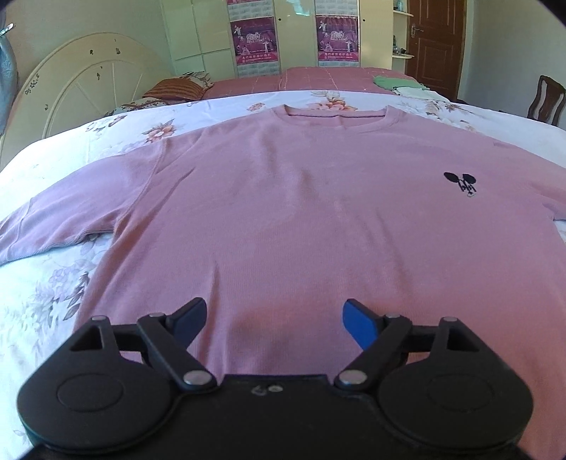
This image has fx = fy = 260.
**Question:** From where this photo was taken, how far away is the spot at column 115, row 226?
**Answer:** It's about 23.3 cm away.

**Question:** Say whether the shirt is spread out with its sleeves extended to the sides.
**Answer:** Yes, it is.

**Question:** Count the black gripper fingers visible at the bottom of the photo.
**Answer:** There are two black gripper fingers.

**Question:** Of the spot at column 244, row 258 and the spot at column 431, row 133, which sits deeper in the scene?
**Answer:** That's the spot at column 431, row 133.

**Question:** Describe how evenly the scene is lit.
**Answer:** The scene is brightly and fairly evenly lit, with only soft shadows.

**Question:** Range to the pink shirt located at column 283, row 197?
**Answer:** Close to 23.9 cm.

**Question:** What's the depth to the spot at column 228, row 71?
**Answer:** Close to 202.2 cm.

